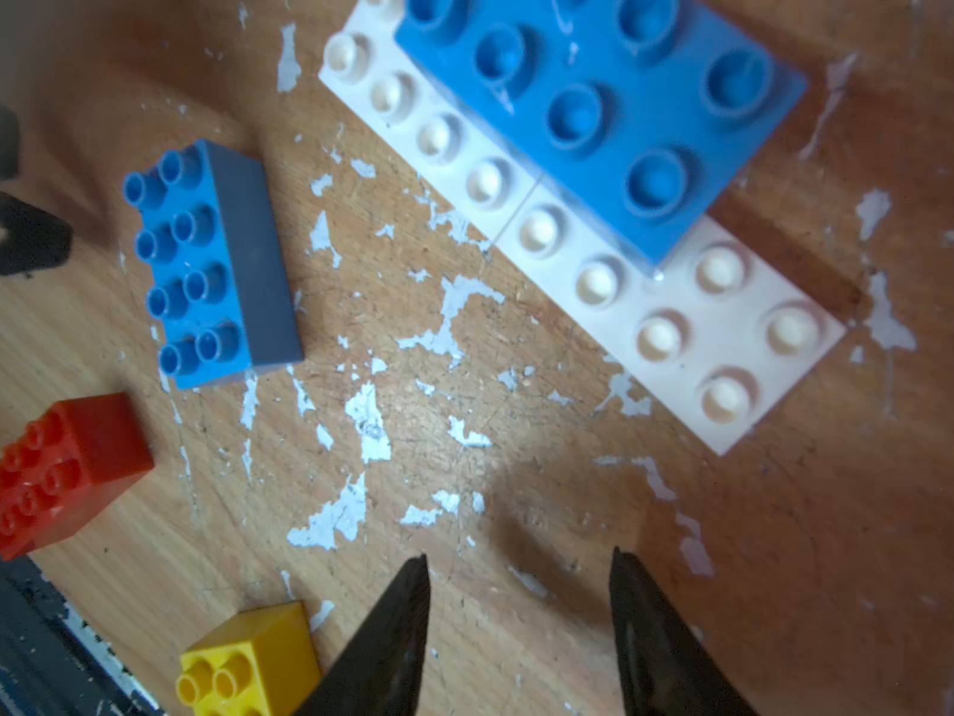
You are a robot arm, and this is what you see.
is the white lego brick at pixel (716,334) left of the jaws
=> no
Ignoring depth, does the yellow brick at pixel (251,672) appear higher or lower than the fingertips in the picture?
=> The yellow brick at pixel (251,672) is lower in the picture.
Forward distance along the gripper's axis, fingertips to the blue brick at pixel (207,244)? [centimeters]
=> Looks like 5.6 cm.
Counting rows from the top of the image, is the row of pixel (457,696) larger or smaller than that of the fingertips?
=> The row number is larger for pixel (457,696).
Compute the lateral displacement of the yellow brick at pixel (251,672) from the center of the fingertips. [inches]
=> Just about 3.2 in to the left.
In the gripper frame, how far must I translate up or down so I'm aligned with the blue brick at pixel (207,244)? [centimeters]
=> Go 6.1 cm up.
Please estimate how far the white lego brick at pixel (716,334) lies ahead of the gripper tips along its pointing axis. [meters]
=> The white lego brick at pixel (716,334): 0.015 m.
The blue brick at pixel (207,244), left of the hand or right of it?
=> Going by the photo, left.
